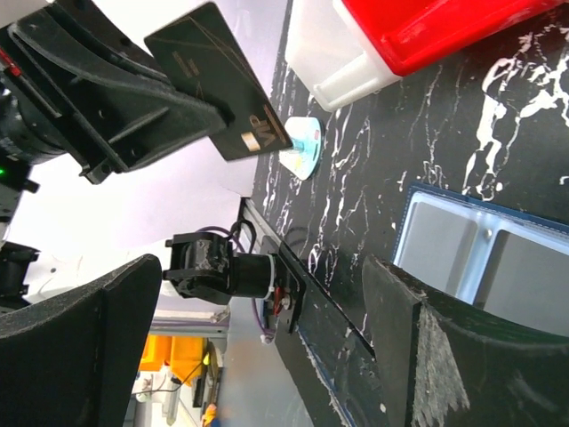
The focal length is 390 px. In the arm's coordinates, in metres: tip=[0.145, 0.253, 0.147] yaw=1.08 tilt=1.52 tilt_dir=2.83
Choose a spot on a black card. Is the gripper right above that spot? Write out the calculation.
Black card: pixel (196, 49)
Where the gripper would land: (508, 290)
Gap right in the picture ≈ -0.001 m
Gap up in the picture ≈ 0.115 m
Picture right, in the arm's axes = (cos(yaw), sin(yaw)) = (cos(1.08), sin(1.08)) = (0.471, 0.882)
Picture up, in the arm's axes = (-sin(yaw), cos(yaw)) = (-0.882, 0.471)
Move = gap right × picture right + gap up × picture up = -0.001 × (0.471, 0.882) + 0.115 × (-0.882, 0.471) = (-0.102, 0.053) m
Goal = tip + move = (0.145, 0.253) + (-0.102, 0.053) = (0.043, 0.306) m
Length of the move = √((-0.102)² + 0.053²) = 0.115 m
Lined up (within 0.02 m)? 0.115 ≥ 0.02, so no
